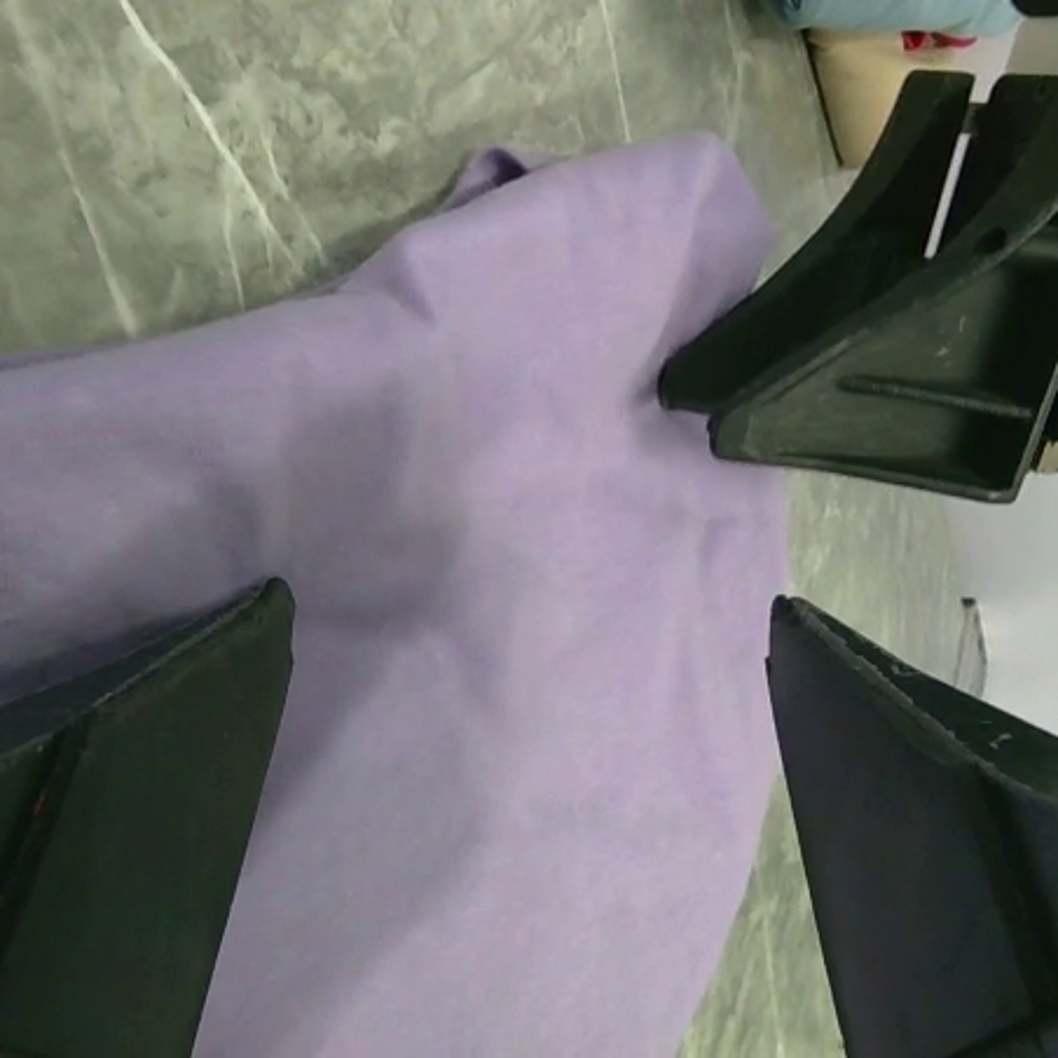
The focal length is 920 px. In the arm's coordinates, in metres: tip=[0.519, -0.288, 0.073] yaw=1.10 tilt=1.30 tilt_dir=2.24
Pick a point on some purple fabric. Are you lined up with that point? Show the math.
Purple fabric: at (502, 853)
Spot straight below the gripper: (373, 616)
Offset right in the image ≈ 0.041 m
Offset up in the image ≈ -0.048 m
Image right, in the arm's axes = (cos(yaw), sin(yaw)) = (cos(1.10), sin(1.10)) = (0.454, 0.891)
Image up, in the arm's axes = (-sin(yaw), cos(yaw)) = (-0.891, 0.454)
Move = offset right · image right + offset up · image up = 0.041 · (0.454, 0.891) + (-0.048) · (-0.891, 0.454) = (0.061, 0.015) m
Target = tip + move = (0.519, -0.288) + (0.061, 0.015) = (0.580, -0.273) m
Distance to move = √(0.061² + 0.015²) = 0.063 m
Lined up (within 0.02 m)? 0.063 ≥ 0.02, so no
